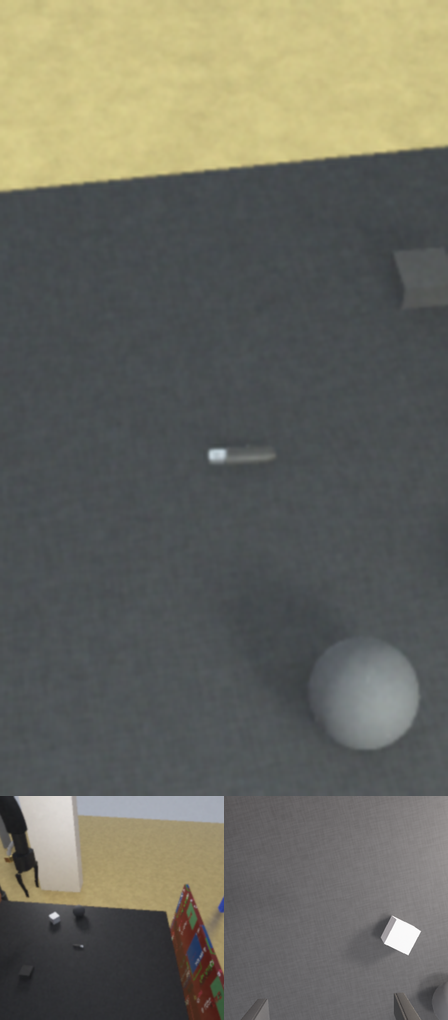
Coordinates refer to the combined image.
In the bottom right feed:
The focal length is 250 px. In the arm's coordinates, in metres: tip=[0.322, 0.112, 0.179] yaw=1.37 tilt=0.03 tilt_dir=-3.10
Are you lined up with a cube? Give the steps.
Cube: pixel (400, 935)
Where the gripper would land: (341, 923)
Error right in the image ~ 0.081 m
Error up in the image ~ -0.013 m
Image right, in the arm's axes = (cos(yaw), sin(yaw)) = (cos(1.37), sin(1.37)) = (0.199, 0.980)
Image up, in the arm's axes = (-sin(yaw), cos(yaw)) = (-0.980, 0.199)
Move = error right * image right + error up * image up = 0.081 * (0.199, 0.980) + (-0.013) * (-0.980, 0.199) = (0.029, 0.077) m
New position = tip + move = (0.322, 0.112) + (0.029, 0.077) = (0.351, 0.189) m
Distance to move = sqrt(0.029**2 + 0.077**2) = 0.082 m
Lined up (within 0.02 m)? 0.082 >= 0.02, so no
